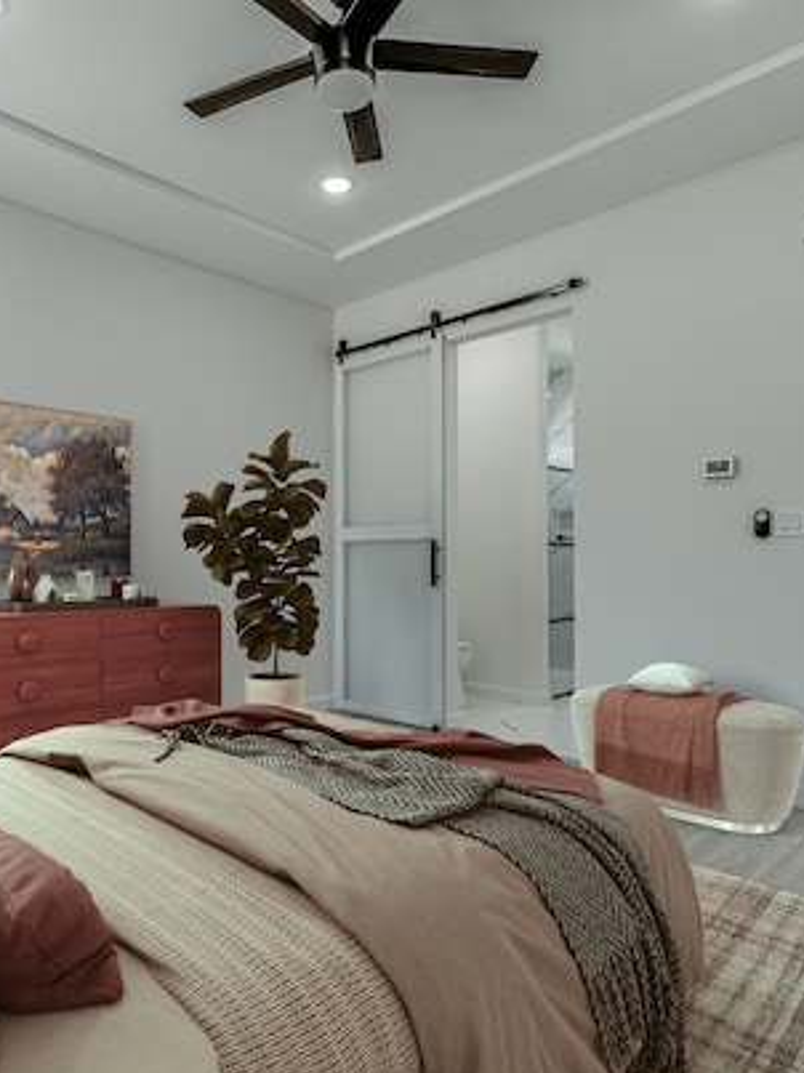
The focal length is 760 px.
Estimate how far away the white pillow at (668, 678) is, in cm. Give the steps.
Edge pixels: (631, 674), (710, 684)
True size ≈ 34.4 cm
Size in pixels = sqrt((710 - 631)^2 + (684 - 674)^2) = 80 px
Depth = focal length * true size / size in pixels = 760 * 34.4 / 80 = 326.8 cm
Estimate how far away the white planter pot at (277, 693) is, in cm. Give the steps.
Edge pixels: (244, 689), (303, 692)
True size ≈ 32.1 cm
Size in pixels = sqrt((303 - 244)^2 + (692 - 689)^2) = 59 px
Depth = focal length * true size / size in pixels = 760 * 32.1 / 59 = 413.5 cm
